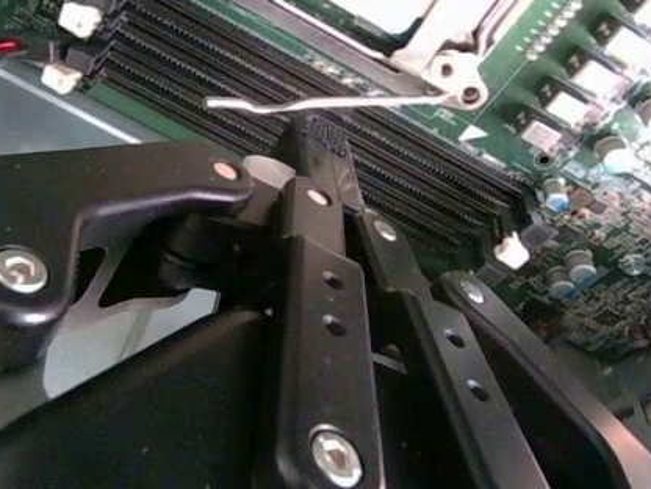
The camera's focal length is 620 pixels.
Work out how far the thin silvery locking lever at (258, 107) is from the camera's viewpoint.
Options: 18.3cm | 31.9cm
18.3cm
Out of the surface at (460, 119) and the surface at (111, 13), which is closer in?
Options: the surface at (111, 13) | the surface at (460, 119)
the surface at (111, 13)
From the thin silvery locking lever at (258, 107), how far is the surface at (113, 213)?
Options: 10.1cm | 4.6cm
10.1cm
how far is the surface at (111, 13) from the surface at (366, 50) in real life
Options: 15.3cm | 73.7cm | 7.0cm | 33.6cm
7.0cm
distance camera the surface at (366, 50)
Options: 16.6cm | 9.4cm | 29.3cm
16.6cm
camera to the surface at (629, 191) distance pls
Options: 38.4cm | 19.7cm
19.7cm
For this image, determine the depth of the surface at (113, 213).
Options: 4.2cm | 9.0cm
9.0cm
